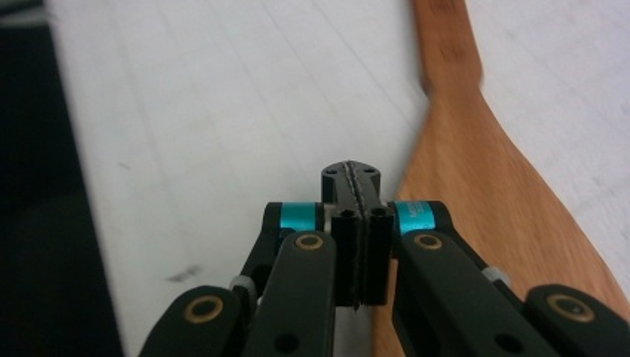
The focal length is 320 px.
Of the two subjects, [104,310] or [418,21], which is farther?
[418,21]

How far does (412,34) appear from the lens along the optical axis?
15.3cm

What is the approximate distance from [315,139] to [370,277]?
0.066 metres

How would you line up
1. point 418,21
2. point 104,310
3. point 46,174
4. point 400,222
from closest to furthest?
point 400,222 → point 104,310 → point 46,174 → point 418,21

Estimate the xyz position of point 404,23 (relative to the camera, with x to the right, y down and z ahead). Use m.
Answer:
(0.044, -0.076, 0.157)

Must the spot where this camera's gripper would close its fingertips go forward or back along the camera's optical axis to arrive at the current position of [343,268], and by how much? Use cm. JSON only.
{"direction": "back", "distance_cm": 3.6}

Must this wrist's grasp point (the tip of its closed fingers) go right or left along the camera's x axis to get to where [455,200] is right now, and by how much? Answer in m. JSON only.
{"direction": "right", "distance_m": 0.041}

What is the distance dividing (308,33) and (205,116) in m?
0.064

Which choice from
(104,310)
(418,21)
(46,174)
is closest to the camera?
(104,310)

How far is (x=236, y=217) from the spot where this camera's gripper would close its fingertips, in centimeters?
3.8

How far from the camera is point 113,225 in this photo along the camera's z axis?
11.6 cm

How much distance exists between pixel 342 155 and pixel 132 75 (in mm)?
103

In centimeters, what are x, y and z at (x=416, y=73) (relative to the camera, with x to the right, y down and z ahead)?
(4.5, -4.6, 14.3)

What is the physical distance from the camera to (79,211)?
4.66 inches

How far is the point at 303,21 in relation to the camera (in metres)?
0.159

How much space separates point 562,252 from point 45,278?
0.569 feet

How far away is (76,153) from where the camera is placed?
12.9 centimetres

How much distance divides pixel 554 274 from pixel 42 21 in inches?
9.88

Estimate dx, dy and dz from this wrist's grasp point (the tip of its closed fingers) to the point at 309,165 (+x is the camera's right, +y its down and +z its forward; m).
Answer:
(-0.011, -0.011, 0.012)

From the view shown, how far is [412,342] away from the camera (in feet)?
0.217

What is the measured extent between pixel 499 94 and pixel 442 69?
0.028m

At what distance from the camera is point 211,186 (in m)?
0.121

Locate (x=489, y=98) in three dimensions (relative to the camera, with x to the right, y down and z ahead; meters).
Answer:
(0.074, -0.034, 0.136)

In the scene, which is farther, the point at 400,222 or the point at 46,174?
the point at 46,174

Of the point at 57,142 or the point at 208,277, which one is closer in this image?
the point at 208,277

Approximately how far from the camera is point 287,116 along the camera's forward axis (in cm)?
13.4

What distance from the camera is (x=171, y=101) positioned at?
13.9cm
